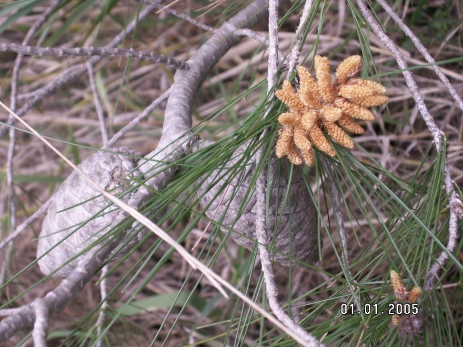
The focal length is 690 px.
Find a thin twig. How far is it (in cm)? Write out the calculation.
Position in the image: (338, 217)
Opposite edges: (325, 159), (350, 276)
Apparent size = √((350 - 325)² + (276 - 159)²) = 120 px
True size ≈ 5.8 cm
Distance = focal length × true size / apparent size = 690 × 5.8 / 120 = 33.4 cm
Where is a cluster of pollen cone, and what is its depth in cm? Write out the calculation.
Position in the image: (325, 108)
Opposite edges: (276, 153), (360, 69)
Apparent size = √((360 - 276)² + (153 - 69)²) = 119 px
True size ≈ 5.0 cm
Distance = focal length × true size / apparent size = 690 × 5.0 / 119 = 29.0 cm
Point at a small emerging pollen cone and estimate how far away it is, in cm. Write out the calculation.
Position in the image: (324, 78)
Opposite edges: (318, 55), (328, 102)
Apparent size = √((328 - 318)² + (102 - 55)²) = 48 px
True size ≈ 2.0 cm
Distance = focal length × true size / apparent size = 690 × 2.0 / 48 = 28.8 cm
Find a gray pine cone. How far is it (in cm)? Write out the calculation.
Position in the image: (85, 210)
Opposite edges: (44, 272), (125, 147)
Apparent size = √((125 - 44)² + (272 - 147)²) = 149 px
True size ≈ 7.8 cm
Distance = focal length × true size / apparent size = 690 × 7.8 / 149 = 36.1 cm
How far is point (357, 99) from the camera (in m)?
0.29
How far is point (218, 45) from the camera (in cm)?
40.6
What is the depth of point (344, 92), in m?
0.29
